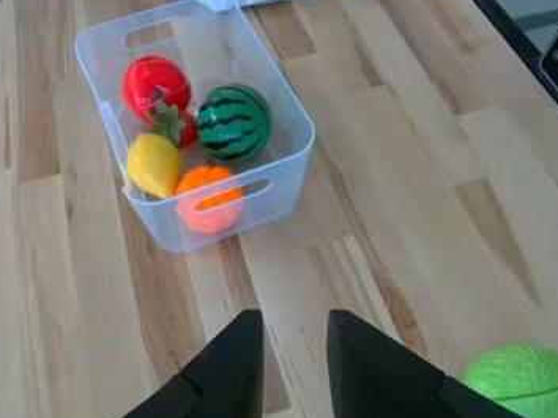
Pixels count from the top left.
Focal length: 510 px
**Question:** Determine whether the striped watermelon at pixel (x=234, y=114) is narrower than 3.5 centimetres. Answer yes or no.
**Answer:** No.

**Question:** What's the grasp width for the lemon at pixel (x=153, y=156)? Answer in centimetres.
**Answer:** Around 4.2 centimetres.

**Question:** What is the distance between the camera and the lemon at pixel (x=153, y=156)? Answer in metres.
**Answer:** Around 0.391 metres.

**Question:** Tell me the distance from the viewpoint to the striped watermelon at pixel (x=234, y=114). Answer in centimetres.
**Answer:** Around 39.6 centimetres.

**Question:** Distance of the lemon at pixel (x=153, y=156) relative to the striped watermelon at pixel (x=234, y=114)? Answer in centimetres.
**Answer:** Around 7.0 centimetres.

